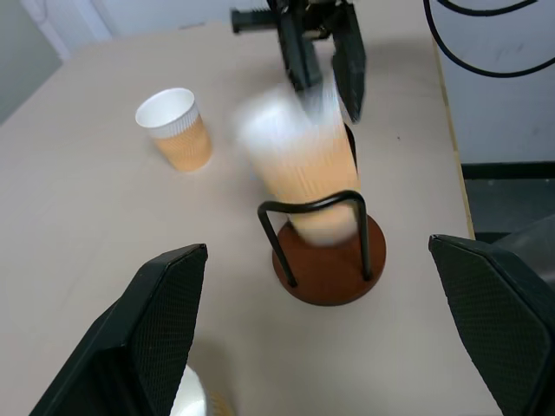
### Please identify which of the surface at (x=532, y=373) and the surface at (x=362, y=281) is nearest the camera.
The surface at (x=532, y=373).

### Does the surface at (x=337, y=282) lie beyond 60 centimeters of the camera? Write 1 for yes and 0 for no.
0

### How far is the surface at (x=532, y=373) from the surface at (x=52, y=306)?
~39.6 centimeters.

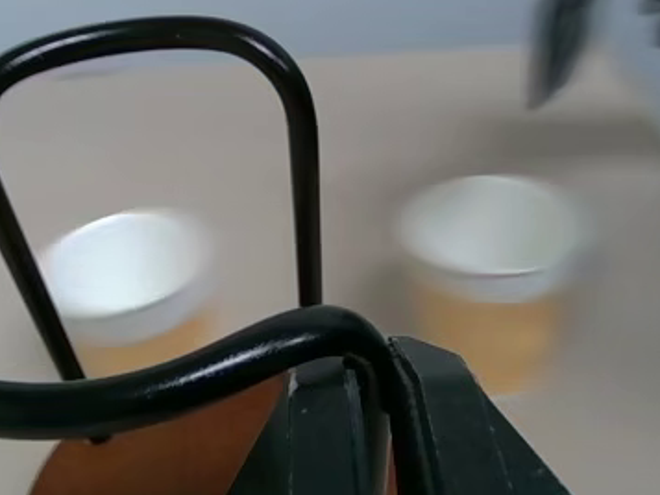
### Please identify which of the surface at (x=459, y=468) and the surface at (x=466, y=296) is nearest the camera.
The surface at (x=459, y=468).

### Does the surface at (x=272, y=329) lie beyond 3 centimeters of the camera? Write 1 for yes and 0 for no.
1

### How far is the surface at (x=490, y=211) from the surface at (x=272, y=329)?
~25.3 centimeters.

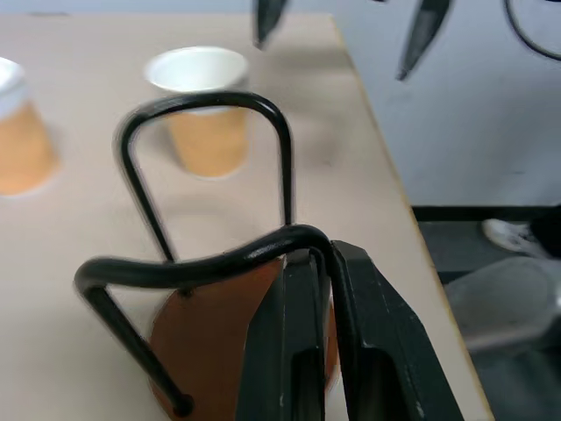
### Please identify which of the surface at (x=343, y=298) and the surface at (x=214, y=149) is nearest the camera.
The surface at (x=343, y=298).

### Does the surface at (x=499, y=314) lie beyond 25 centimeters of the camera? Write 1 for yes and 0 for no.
1

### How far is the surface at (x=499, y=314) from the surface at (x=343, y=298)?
~34.2 centimeters.

